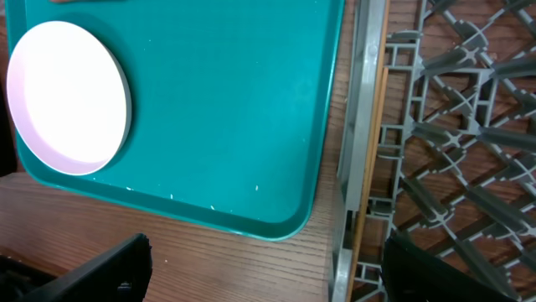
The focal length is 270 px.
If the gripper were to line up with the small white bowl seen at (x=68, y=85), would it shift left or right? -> From what I can see, left.
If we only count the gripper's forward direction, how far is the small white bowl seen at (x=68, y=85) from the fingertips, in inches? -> Roughly 10.8 in ahead of the tips.
